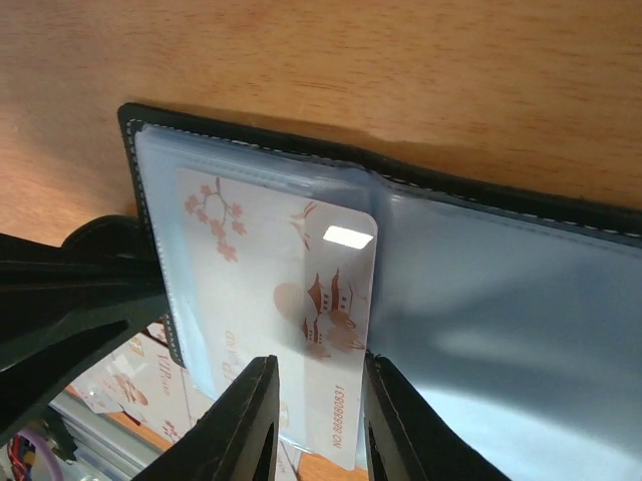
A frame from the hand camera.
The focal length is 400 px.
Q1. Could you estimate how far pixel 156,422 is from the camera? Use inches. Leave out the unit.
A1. 8.5

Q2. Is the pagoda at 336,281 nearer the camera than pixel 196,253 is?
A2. yes

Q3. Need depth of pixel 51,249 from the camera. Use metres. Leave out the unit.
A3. 0.109

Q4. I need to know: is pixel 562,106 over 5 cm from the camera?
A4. yes

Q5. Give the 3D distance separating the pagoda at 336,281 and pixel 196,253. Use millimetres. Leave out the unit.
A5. 43

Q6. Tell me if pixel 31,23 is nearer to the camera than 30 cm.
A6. yes

